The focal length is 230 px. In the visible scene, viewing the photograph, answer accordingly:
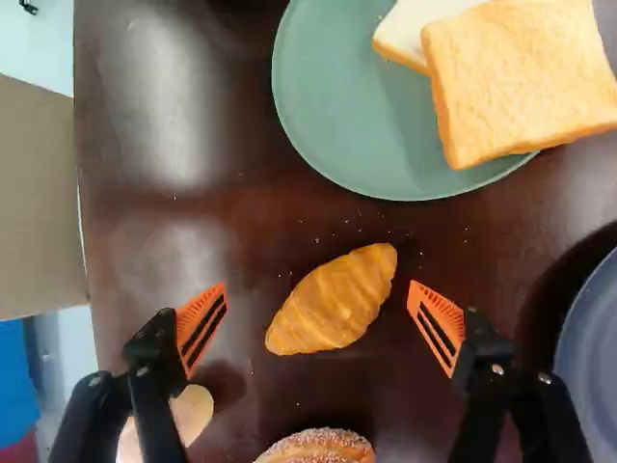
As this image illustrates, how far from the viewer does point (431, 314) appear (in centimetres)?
14.5

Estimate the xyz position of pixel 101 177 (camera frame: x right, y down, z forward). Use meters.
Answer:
(-0.286, -0.084, 0.300)

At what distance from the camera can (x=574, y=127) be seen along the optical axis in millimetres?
146

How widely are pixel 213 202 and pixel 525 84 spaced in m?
0.29

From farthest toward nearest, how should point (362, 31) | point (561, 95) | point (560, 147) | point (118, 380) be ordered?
point (362, 31) → point (560, 147) → point (561, 95) → point (118, 380)

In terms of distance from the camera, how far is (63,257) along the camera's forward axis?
0.46 m

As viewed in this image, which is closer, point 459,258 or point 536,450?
point 536,450

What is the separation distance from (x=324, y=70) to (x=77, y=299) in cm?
64.8

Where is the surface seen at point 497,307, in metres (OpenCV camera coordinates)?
(0.150, 0.056, 0.191)

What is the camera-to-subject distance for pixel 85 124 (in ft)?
1.01

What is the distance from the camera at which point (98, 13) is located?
307 millimetres

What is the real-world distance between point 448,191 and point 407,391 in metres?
0.18

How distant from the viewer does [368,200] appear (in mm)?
217

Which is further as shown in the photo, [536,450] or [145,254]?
[145,254]

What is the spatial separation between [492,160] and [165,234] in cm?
33.8

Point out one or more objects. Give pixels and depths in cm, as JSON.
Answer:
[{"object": "worktop", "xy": [254, 217], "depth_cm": 24.6}]

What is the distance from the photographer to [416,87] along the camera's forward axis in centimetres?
20.3

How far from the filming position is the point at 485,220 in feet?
0.64
